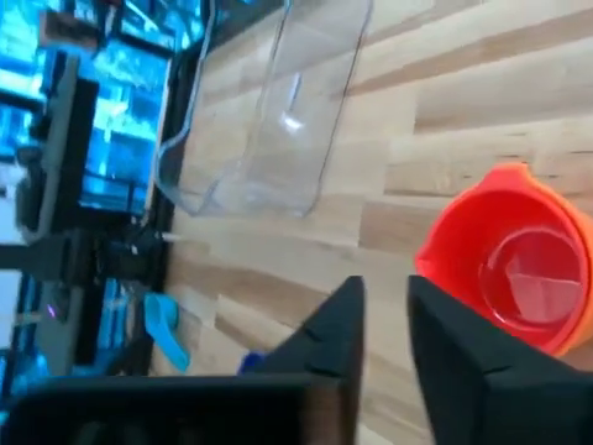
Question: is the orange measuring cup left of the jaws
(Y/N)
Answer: N

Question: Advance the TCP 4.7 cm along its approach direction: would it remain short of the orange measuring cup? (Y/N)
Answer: Y

